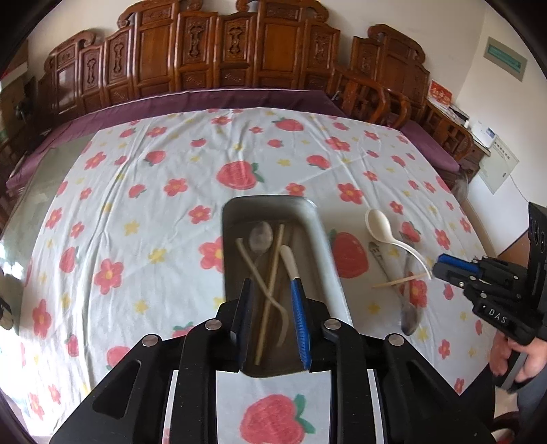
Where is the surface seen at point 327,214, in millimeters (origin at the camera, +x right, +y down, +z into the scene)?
(90, -30, 339)

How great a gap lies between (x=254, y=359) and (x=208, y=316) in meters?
0.074

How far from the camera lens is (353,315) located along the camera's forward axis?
24.8cm

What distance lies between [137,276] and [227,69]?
1.148m

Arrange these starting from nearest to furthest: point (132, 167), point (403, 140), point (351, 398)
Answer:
1. point (351, 398)
2. point (132, 167)
3. point (403, 140)

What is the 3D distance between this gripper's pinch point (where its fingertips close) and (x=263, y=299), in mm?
126

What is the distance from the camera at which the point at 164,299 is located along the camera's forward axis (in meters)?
0.227

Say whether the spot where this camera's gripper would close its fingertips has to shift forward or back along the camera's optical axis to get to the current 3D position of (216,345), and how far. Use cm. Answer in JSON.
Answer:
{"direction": "back", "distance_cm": 5.9}

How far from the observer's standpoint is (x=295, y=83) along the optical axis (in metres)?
0.990

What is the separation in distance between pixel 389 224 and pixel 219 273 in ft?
1.004

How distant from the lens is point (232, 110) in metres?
0.521

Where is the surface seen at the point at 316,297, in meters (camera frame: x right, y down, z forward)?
(0.055, 0.084, 0.257)

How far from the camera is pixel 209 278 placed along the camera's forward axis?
0.253 meters

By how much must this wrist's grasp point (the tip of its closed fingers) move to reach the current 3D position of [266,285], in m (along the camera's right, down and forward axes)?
(-0.009, 0.031, 0.127)

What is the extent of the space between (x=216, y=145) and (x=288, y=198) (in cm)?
24.1

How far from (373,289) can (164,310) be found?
0.282 meters

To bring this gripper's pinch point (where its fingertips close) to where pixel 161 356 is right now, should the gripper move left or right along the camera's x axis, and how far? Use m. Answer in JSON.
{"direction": "left", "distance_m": 0.043}

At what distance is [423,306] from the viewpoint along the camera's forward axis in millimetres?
262

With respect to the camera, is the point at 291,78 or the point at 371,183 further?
the point at 291,78

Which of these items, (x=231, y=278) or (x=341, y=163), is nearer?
(x=231, y=278)

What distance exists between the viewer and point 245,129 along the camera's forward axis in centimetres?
46.2

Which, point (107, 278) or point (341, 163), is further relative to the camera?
point (341, 163)

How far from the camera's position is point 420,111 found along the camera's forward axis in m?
1.107

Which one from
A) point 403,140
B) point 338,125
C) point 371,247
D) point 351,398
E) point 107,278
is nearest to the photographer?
point 351,398

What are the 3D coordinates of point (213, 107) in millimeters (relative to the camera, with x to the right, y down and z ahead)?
(-254, -532, 758)

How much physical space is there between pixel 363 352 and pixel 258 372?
181 mm

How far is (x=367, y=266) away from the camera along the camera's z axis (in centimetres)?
29.2
